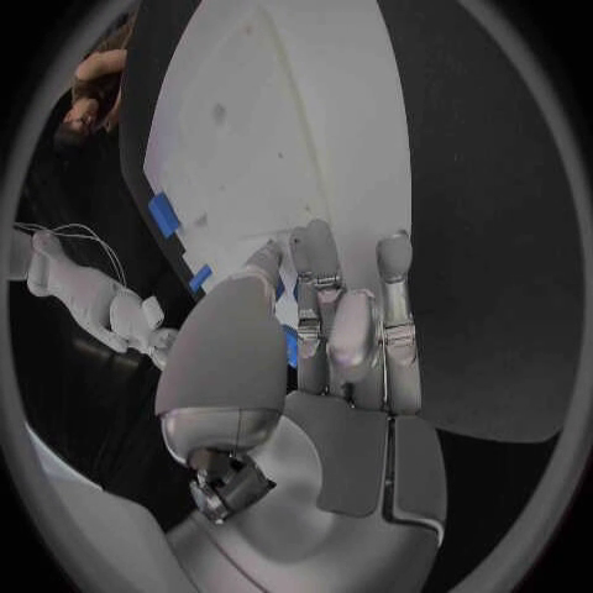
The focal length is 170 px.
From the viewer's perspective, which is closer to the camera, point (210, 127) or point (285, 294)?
point (210, 127)

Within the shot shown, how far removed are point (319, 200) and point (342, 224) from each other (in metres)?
0.020

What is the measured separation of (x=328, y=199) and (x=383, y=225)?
0.119 feet

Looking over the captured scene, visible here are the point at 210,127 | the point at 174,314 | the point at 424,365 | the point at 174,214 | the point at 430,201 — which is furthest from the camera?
the point at 174,314

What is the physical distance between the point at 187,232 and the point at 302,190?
252 millimetres

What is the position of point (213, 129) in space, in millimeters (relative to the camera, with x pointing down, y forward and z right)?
(-102, 93, -65)

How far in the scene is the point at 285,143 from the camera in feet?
0.263

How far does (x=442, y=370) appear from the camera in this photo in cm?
13.3

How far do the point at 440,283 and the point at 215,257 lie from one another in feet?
0.850

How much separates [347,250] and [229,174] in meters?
0.104

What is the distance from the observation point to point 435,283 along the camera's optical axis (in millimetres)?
93

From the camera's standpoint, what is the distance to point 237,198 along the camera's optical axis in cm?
12.5

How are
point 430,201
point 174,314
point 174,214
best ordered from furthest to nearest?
point 174,314 > point 174,214 > point 430,201

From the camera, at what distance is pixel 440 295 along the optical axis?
0.314 ft

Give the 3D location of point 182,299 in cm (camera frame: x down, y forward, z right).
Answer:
(2.0, 116.9, -94.9)

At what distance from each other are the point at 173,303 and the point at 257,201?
1.374 m

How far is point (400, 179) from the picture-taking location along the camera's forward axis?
69 mm

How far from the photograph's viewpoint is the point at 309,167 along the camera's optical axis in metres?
0.083

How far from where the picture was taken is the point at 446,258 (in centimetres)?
7.9

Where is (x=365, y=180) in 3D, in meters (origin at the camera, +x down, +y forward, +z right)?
(-0.051, 0.079, 0.036)

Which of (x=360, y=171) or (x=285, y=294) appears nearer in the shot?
(x=360, y=171)

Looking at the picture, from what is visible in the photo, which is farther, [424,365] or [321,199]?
[424,365]

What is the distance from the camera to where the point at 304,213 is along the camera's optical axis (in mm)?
101
